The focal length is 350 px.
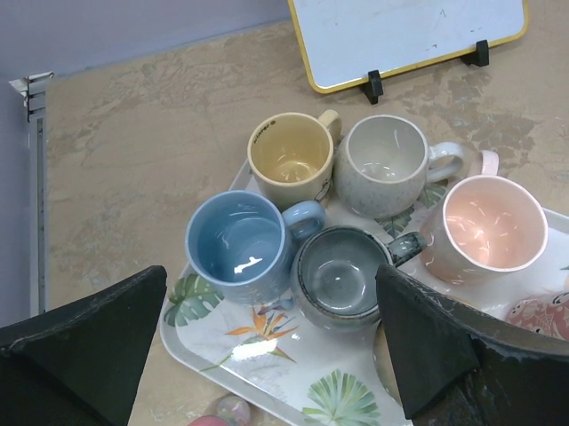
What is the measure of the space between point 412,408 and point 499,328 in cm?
4.4

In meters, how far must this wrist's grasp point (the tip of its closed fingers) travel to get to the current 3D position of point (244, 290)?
0.17

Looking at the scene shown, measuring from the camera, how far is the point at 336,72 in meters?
0.43

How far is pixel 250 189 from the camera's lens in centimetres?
41.9

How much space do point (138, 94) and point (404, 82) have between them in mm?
370

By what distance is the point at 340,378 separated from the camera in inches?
13.35

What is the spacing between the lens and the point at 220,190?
42.4 centimetres

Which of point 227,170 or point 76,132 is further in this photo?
point 76,132

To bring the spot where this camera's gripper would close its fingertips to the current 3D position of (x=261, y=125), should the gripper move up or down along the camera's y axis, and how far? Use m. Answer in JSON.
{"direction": "up", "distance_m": 0.112}

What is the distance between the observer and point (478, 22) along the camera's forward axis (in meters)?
0.43

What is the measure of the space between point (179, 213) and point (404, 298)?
1.143ft

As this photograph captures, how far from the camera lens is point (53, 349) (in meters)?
0.08

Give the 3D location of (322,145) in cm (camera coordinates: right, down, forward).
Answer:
(3.3, -6.9, 34.0)

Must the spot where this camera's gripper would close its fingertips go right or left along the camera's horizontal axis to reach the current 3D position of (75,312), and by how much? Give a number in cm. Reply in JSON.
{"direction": "left", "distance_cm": 4.9}

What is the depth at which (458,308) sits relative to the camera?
3.77 inches

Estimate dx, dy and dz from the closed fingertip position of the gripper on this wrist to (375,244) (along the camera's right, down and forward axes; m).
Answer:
(0.081, -0.001, 0.145)

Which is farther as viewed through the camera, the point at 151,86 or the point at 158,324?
the point at 151,86

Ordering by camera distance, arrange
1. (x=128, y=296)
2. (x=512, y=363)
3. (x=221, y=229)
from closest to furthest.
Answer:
1. (x=512, y=363)
2. (x=128, y=296)
3. (x=221, y=229)

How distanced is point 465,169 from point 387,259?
7.85 inches

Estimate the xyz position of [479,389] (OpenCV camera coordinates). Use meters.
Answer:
(0.040, 0.036, 0.071)

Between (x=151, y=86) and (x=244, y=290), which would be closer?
(x=244, y=290)

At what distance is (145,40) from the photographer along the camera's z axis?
20.28 inches

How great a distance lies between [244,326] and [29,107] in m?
0.46

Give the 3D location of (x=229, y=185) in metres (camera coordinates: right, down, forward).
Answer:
(-0.073, -0.038, 0.426)

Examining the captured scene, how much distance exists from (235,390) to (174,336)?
0.09 meters

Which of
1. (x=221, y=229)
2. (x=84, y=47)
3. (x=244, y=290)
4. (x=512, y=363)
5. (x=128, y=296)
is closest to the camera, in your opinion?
(x=512, y=363)

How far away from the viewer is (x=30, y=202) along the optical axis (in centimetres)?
45.3
